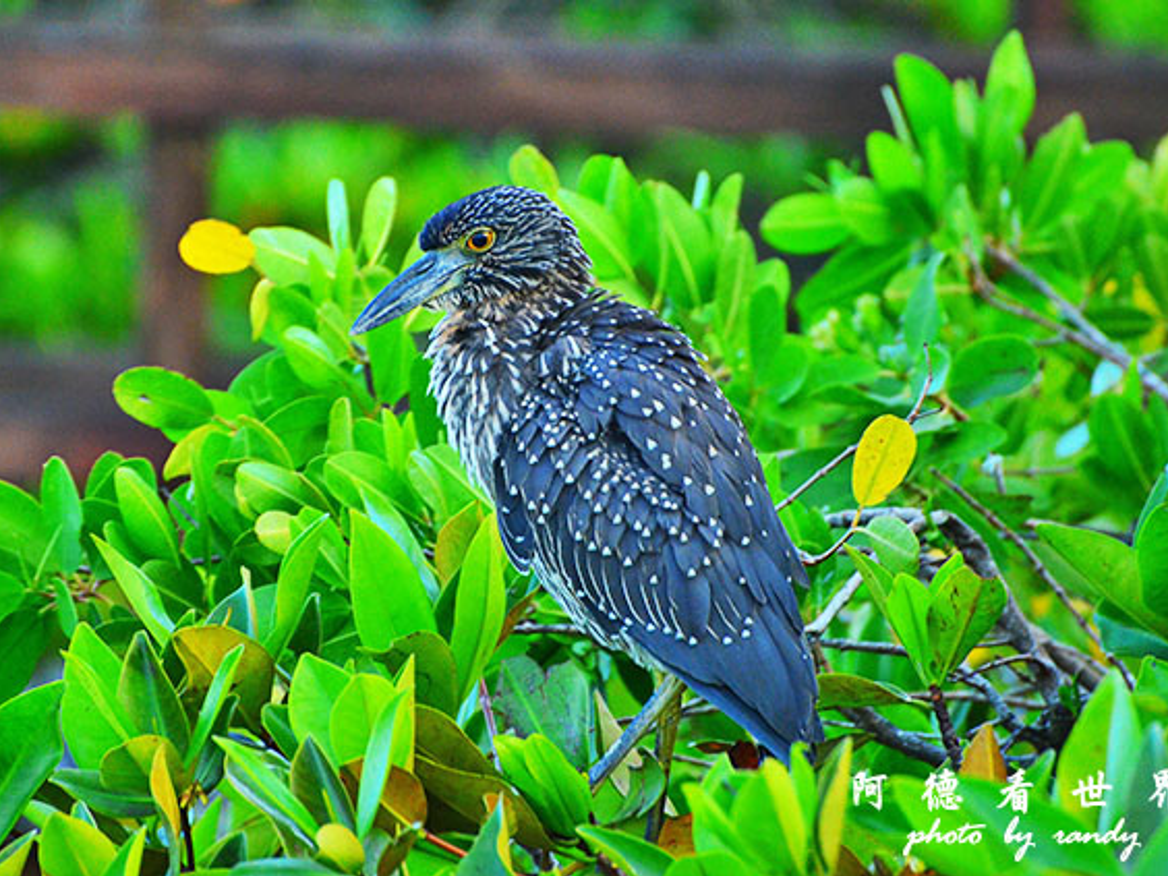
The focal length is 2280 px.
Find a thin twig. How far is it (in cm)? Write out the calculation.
Position in the image: (1036, 566)
Endpoints: (935, 466), (1133, 686)
Size in pixels = √((1133 − 935)² + (686 − 466)²) = 296 px
Physical size ≈ 19.4 cm
Distance = focal length × physical size ÷ size in pixels = 2280 × 19.4 ÷ 296 = 149.4 cm
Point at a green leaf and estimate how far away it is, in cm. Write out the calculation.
Position in the image: (479, 607)
Endpoints: (462, 701), (491, 516)
Size in pixels = √((491 − 462)² + (701 − 516)²) = 187 px
Physical size ≈ 10.5 cm
Distance = focal length × physical size ÷ size in pixels = 2280 × 10.5 ÷ 187 = 128.0 cm
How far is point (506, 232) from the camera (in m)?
1.636
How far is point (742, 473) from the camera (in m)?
1.442
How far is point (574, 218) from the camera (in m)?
1.705
